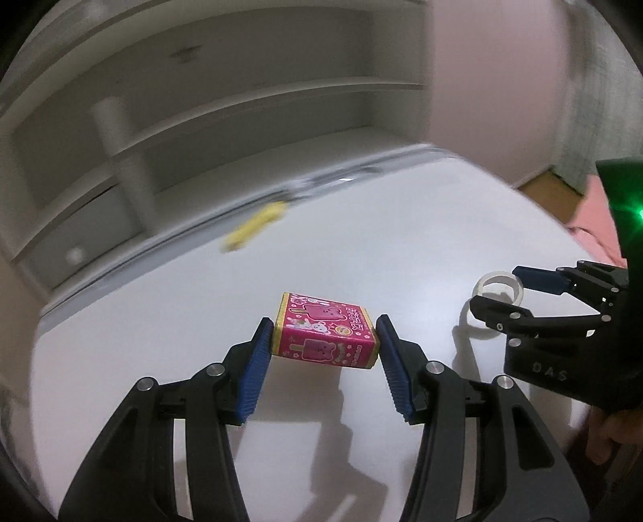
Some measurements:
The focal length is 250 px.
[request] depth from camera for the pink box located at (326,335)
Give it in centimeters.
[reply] Approximately 10.4 centimeters.
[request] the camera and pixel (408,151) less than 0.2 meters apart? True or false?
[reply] False.
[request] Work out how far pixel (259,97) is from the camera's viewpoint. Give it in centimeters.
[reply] Looks like 24.4 centimeters.
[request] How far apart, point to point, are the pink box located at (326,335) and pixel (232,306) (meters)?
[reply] I get 0.106 meters.
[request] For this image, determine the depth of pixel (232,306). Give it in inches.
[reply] Roughly 7.1 inches from the viewpoint.
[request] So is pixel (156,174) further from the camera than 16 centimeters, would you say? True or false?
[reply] True.
